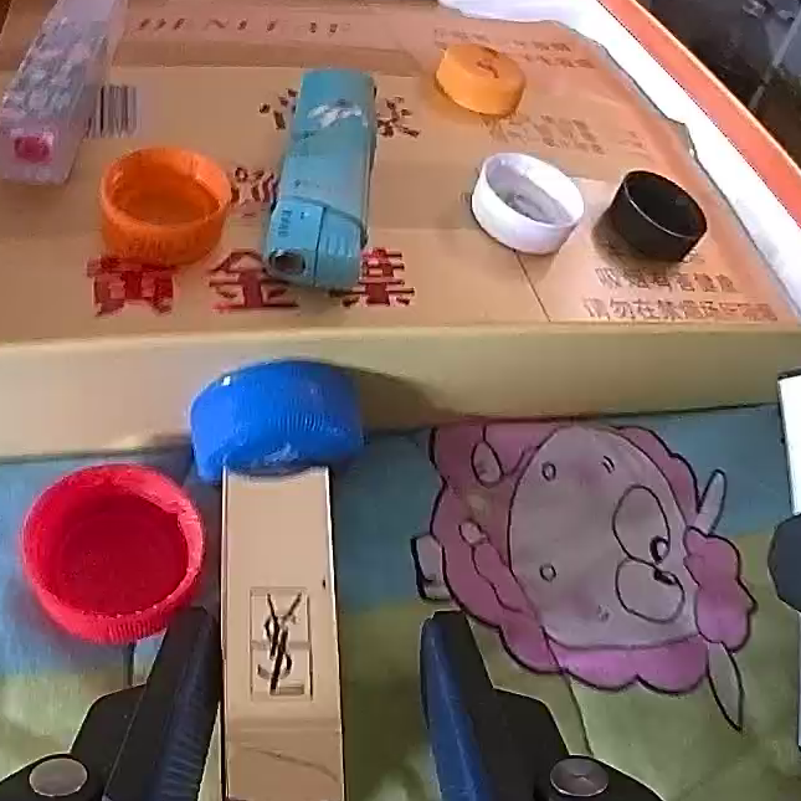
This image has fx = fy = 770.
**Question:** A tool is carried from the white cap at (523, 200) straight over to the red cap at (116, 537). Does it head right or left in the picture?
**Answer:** Left.

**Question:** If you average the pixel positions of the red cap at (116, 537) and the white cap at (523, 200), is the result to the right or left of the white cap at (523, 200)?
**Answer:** Left.

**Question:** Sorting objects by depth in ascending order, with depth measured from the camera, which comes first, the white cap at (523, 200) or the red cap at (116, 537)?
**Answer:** The red cap.

